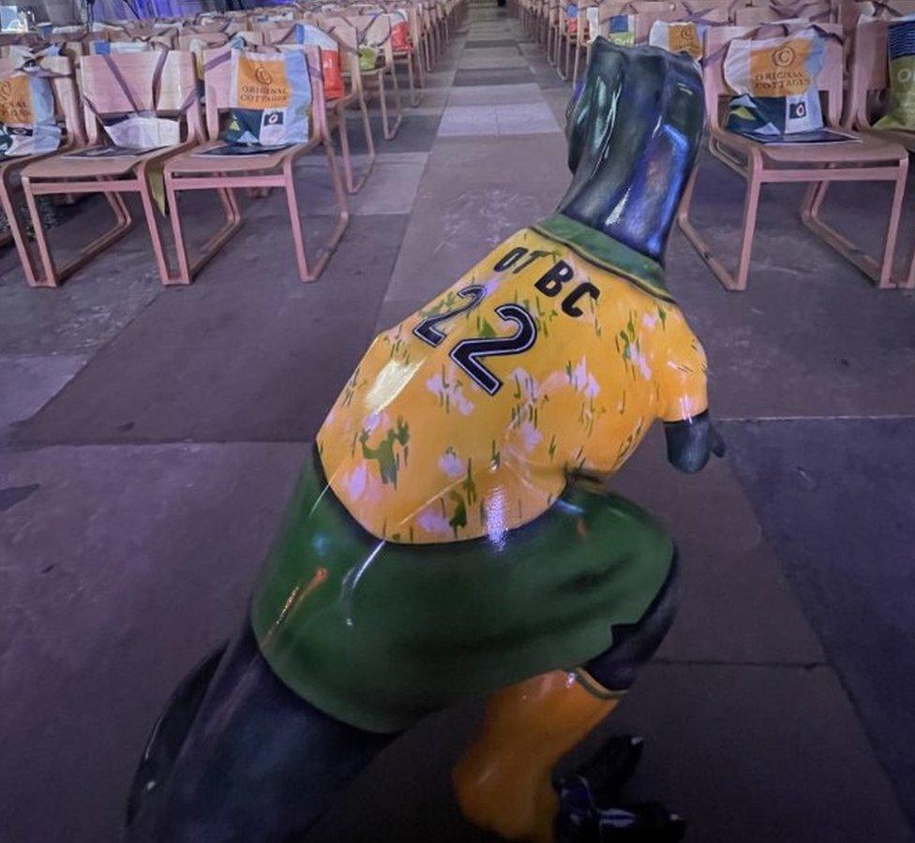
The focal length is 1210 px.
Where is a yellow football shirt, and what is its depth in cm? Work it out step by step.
Pixel: (509, 390)
Edges: (337, 494), (669, 297)
Apparent span = √((669 - 337)² + (494 - 297)²) = 386 px
True span ≈ 49.5 cm
Depth = focal length × true span / apparent span = 1210 × 49.5 / 386 = 155.2 cm
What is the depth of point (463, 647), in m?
1.515
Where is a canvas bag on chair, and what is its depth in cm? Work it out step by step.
Pixel: (774, 84)
Edges: (754, 133), (801, 29)
Apparent span = √((801 - 754)² + (133 - 29)²) = 114 px
True span ≈ 35.6 cm
Depth = focal length × true span / apparent span = 1210 × 35.6 / 114 = 377.9 cm
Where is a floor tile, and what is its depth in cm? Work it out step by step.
Pixel: (226, 369)
Edges: (21, 442), (389, 273)
Apparent span = √((389 - 21)² + (442 - 273)²) = 405 px
True span ≈ 111.7 cm
Depth = focal length × true span / apparent span = 1210 × 111.7 / 405 = 333.7 cm
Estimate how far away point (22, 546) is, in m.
2.521
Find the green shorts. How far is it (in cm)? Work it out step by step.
Pixel: (446, 603)
Edges: (255, 633), (667, 569)
Apparent span = √((667 - 255)² + (633 - 569)²) = 417 px
True span ≈ 52.5 cm
Depth = focal length × true span / apparent span = 1210 × 52.5 / 417 = 152.3 cm
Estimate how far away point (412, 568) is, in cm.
150.0
